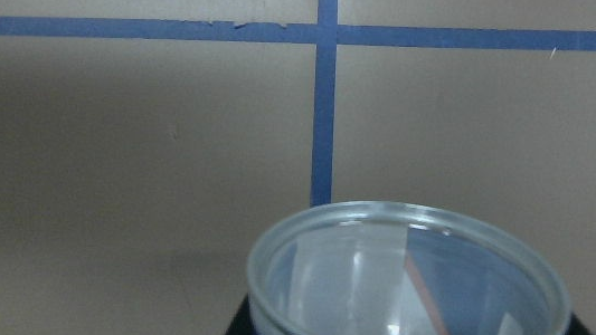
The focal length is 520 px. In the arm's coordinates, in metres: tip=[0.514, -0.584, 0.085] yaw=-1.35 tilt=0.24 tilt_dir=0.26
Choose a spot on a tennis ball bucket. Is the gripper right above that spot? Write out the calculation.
Tennis ball bucket: pixel (372, 292)
Where the gripper would land: (391, 282)
Gap right in the image ≈ -0.007 m
Gap up in the image ≈ -0.003 m
Image right, in the arm's axes = (cos(yaw), sin(yaw)) = (cos(-1.35), sin(-1.35)) = (0.219, -0.976)
Image up, in the arm's axes = (-sin(yaw), cos(yaw)) = (0.976, 0.219)
Move = gap right × image right + gap up × image up = -0.007 × (0.219, -0.976) + (-0.003) × (0.976, 0.219) = (-0.004, 0.006) m
Goal = tip + move = (0.514, -0.584) + (-0.004, 0.006) = (0.510, -0.578) m
Length of the move = √((-0.004)² + 0.006²) = 0.007 m
Lined up (within 0.02 m)? 0.007 < 0.02, so yes
